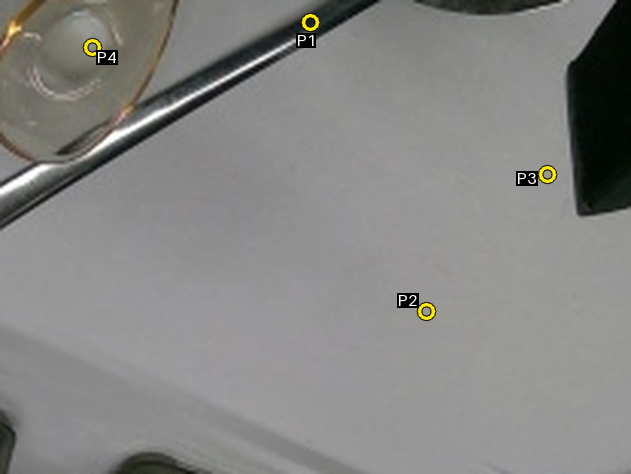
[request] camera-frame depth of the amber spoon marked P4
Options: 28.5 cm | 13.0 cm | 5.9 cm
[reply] 13.0 cm
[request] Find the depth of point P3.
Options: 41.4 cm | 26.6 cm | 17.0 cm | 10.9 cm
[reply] 17.0 cm
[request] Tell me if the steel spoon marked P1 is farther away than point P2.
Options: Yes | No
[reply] No
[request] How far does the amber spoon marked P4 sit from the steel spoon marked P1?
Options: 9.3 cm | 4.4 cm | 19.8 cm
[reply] 4.4 cm
